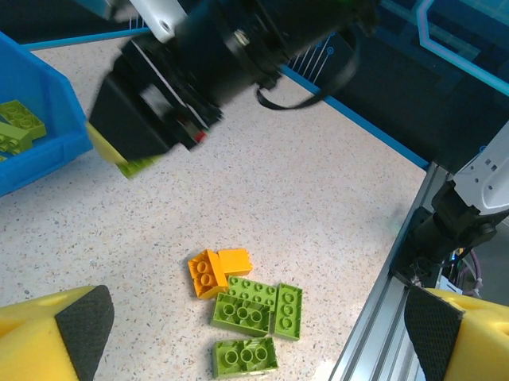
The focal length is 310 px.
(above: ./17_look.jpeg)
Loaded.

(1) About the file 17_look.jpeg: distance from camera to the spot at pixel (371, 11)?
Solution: approx. 162 millimetres
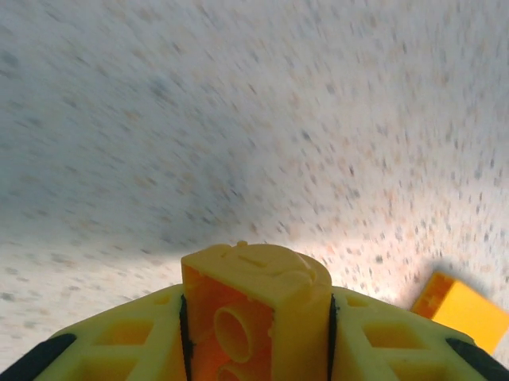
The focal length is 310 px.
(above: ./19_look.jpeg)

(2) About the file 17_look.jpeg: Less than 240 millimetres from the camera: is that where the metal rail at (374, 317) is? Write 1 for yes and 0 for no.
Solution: 0
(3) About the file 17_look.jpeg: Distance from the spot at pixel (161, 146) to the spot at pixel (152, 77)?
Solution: approx. 47 millimetres
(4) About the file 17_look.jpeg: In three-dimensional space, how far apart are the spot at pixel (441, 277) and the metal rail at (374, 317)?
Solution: approx. 170 millimetres
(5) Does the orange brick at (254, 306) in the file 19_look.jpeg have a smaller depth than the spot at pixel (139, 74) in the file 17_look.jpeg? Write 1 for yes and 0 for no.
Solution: 1
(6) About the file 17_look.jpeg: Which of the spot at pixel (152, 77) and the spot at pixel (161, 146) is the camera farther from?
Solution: the spot at pixel (161, 146)
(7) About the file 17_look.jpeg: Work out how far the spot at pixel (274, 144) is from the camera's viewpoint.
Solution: approx. 603 millimetres
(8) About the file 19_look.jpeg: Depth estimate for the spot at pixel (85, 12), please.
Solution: approx. 137 millimetres
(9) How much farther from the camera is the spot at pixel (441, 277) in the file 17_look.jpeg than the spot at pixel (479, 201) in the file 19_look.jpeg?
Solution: 338 millimetres
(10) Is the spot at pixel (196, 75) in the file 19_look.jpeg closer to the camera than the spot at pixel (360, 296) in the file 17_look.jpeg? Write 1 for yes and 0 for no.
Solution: 1
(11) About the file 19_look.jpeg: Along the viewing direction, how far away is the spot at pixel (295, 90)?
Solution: approx. 150 millimetres
